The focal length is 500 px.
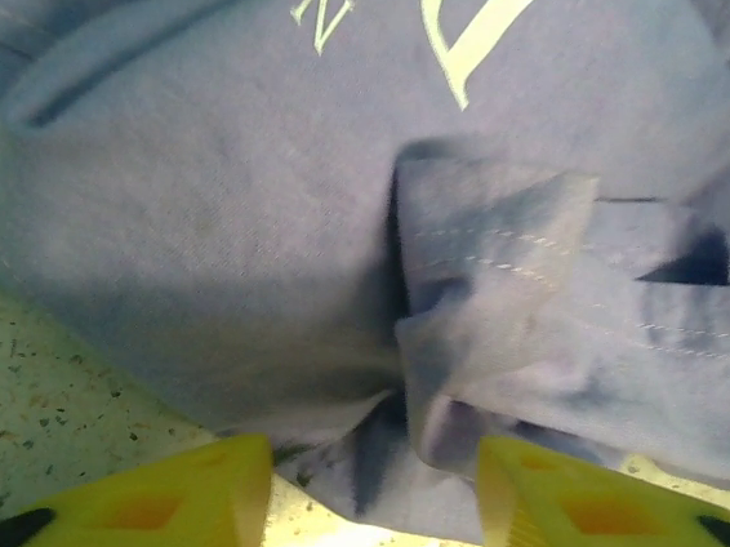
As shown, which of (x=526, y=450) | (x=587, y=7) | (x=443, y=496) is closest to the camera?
(x=526, y=450)

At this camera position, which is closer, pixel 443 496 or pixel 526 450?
pixel 526 450

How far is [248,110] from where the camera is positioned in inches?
3.24

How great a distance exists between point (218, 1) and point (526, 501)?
8.8cm

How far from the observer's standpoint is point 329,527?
135mm

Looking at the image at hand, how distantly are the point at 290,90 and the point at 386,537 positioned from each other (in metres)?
0.122

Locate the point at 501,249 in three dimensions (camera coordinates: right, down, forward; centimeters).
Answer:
(2.5, -0.4, 9.2)

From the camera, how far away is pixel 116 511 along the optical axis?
0.068 m

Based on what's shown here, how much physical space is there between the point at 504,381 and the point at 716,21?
15.4 centimetres

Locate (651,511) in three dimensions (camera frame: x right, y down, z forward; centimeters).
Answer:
(3.7, 3.1, 6.4)

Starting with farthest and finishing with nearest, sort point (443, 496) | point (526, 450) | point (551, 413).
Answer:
1. point (443, 496)
2. point (551, 413)
3. point (526, 450)

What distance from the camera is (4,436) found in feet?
0.345

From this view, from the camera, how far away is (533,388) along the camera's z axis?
0.350ft

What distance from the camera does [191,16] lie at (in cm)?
8.1

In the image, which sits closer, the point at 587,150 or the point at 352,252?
the point at 352,252

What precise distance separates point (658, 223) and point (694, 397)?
0.055 m

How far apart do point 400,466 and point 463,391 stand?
0.057m

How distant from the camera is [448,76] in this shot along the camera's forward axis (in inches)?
4.36

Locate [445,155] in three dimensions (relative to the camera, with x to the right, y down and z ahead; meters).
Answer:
(0.018, -0.027, 0.115)

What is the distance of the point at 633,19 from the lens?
140 millimetres

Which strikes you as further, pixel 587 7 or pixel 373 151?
pixel 587 7

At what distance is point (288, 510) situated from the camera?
0.130 meters

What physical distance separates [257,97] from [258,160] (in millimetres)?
11
